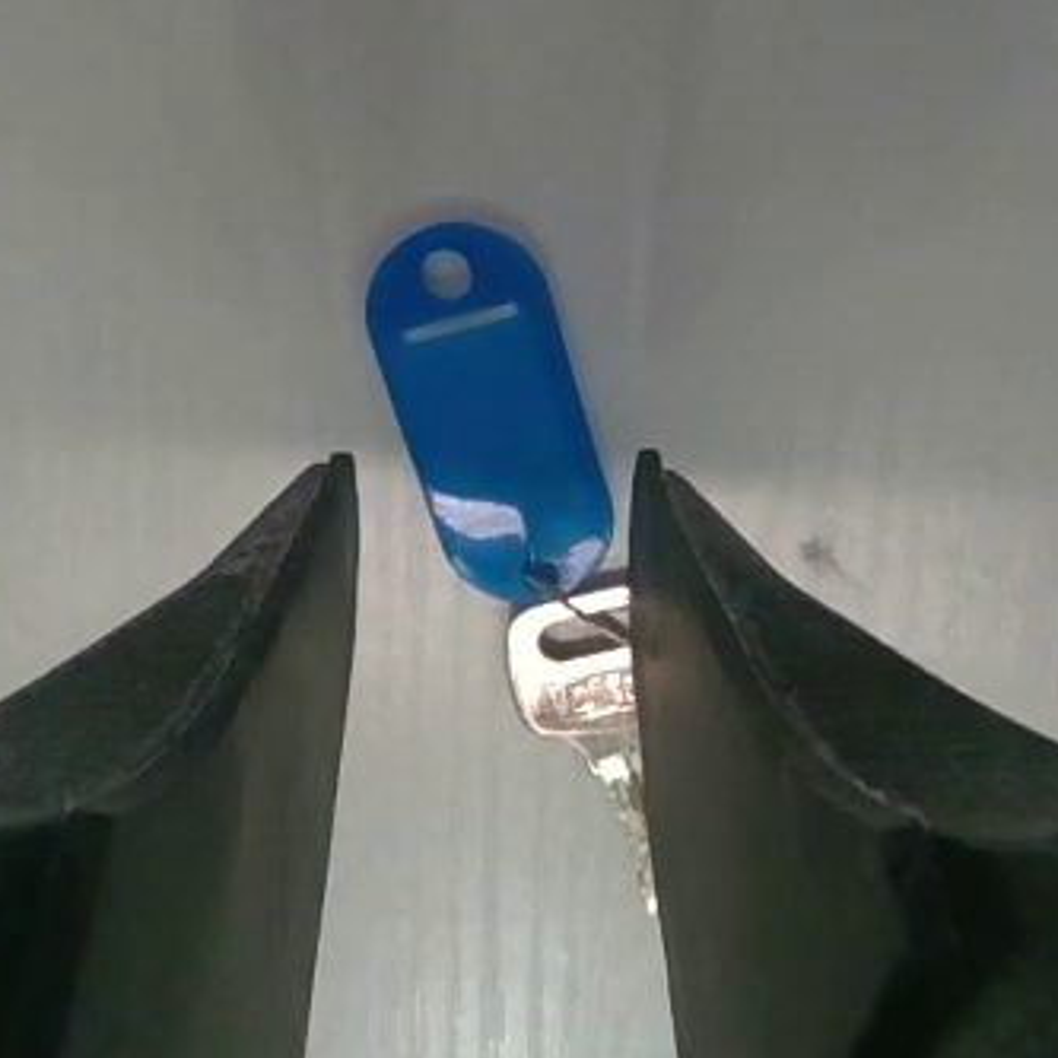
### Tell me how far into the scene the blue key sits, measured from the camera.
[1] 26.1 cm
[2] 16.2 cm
[2] 16.2 cm

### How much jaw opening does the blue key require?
2.2 cm

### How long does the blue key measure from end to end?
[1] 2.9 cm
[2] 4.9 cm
[2] 4.9 cm

